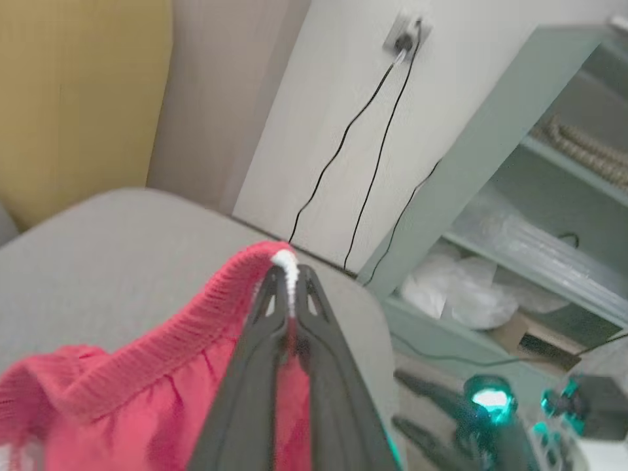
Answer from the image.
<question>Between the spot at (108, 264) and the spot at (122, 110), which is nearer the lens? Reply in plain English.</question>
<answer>I'd say the spot at (108, 264).</answer>
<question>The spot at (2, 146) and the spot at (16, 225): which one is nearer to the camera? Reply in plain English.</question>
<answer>The spot at (2, 146) sits closer.</answer>
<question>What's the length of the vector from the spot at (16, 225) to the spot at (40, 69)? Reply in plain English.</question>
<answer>Straight line: 25 cm.</answer>
